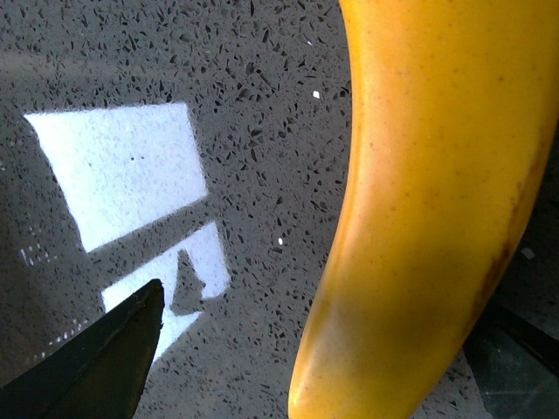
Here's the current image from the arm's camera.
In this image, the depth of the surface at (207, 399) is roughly 16 cm.
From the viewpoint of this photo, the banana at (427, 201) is 7 cm away.
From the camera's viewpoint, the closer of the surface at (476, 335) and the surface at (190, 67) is the surface at (476, 335).
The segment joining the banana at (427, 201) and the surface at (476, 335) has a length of 5 cm.
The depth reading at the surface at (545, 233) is 9 cm.
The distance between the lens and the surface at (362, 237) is 8 cm.
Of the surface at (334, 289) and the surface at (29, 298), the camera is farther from the surface at (29, 298).
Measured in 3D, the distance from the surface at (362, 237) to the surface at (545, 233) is 5 cm.
